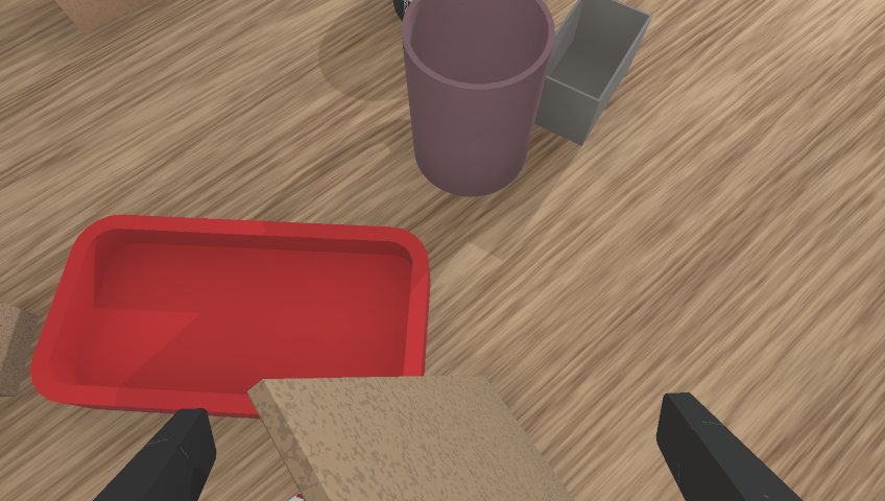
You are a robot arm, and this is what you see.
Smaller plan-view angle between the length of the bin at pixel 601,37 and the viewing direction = 33°
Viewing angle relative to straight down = 23°
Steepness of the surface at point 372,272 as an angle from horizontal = 0°
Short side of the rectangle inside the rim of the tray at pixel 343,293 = 3 inches
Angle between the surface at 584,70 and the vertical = 90°
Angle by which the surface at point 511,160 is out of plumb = 0°
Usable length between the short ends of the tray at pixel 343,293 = 7 inches
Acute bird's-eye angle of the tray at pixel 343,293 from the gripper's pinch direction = 5°
